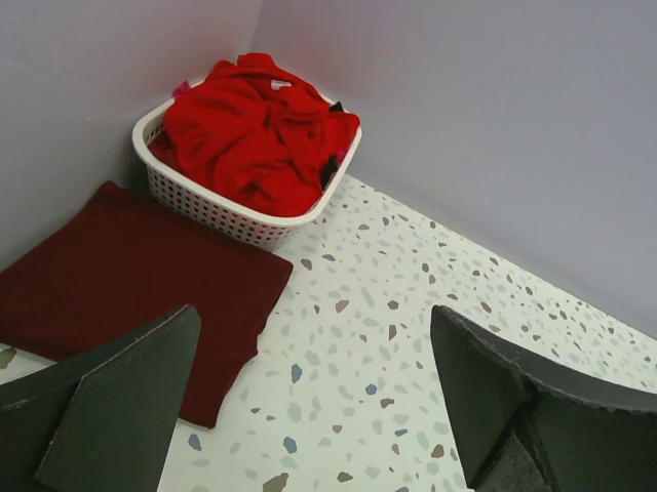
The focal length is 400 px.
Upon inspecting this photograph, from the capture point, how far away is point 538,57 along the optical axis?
1.836 ft

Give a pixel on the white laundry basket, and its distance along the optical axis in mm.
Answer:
(205, 204), 445 mm

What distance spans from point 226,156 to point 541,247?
1.936 ft

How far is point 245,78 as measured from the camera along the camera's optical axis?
524 mm

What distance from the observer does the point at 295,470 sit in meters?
0.362

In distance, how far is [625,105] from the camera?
1.852 ft

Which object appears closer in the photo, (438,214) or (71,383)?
(71,383)

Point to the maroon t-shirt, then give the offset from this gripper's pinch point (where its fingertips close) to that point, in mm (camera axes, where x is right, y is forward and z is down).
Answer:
(133, 277), offset (-194, 252, 4)

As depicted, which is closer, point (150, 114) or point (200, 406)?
point (200, 406)

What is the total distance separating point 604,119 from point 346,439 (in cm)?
57.3

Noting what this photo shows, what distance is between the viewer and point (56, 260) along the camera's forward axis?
0.379m

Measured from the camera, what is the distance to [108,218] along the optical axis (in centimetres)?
43.6

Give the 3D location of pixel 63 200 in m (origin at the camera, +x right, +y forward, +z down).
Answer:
(-0.280, 0.408, -0.051)

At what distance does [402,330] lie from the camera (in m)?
0.525

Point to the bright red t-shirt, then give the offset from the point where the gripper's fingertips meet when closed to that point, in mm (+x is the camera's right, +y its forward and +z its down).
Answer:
(258, 123), offset (-85, 333, -176)

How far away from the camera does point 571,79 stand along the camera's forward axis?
56.4cm

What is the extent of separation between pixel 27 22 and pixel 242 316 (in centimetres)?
29.6

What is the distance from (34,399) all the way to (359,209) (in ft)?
1.995

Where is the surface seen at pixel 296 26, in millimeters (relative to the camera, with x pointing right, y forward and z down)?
(-61, 627, -353)

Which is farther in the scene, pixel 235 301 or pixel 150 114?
pixel 150 114
